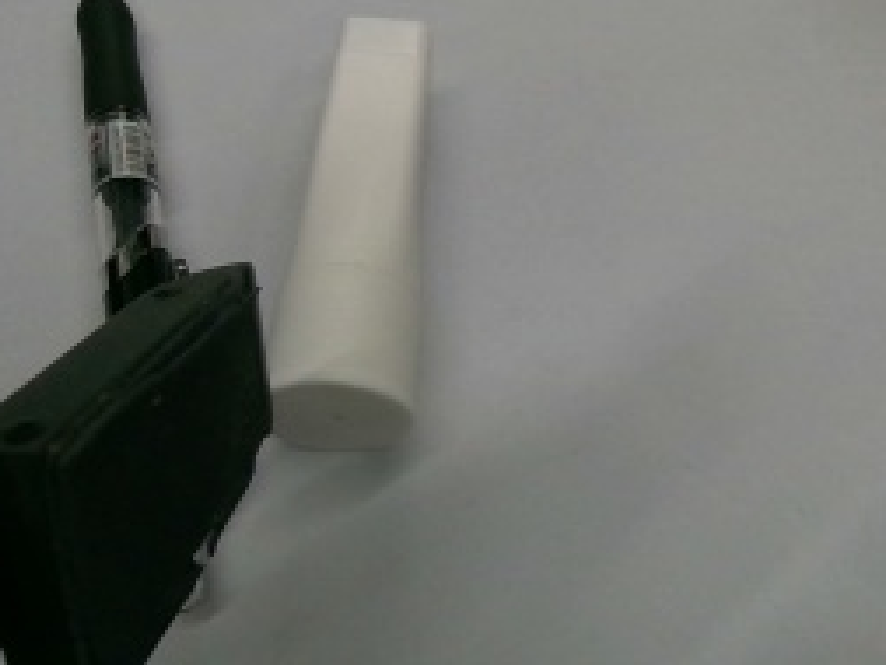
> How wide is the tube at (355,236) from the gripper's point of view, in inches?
0.8
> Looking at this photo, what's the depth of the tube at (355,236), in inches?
5.1
